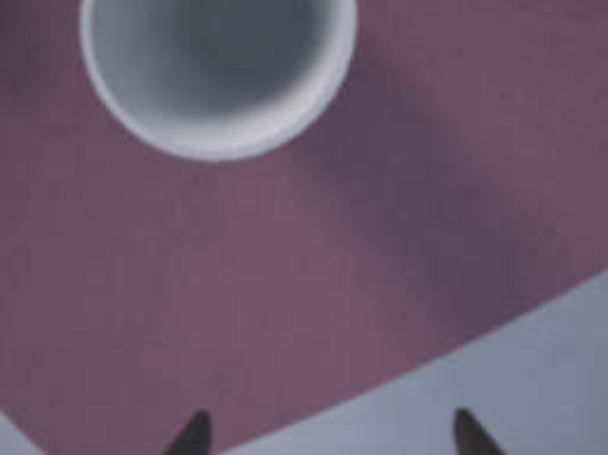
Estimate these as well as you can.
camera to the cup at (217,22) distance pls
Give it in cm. 21.7 cm.
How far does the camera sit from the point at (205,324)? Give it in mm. 283 mm.
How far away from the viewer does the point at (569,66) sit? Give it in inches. 8.6 in.
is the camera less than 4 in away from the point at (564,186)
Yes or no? No.
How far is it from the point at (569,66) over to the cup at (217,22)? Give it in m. 0.158 m.
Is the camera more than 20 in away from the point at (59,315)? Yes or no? No.
